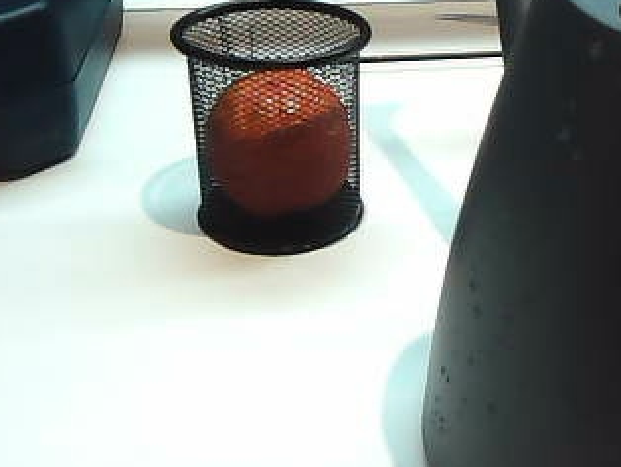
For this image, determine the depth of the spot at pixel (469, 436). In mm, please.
About 269 millimeters.

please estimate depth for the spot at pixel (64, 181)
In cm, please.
About 50.0 centimeters.

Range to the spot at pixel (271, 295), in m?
About 0.403 meters.

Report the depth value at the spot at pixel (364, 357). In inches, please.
About 14.3 inches.

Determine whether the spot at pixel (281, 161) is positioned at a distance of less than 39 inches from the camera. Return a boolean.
True

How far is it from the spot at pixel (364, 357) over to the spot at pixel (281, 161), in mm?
About 101 millimeters.

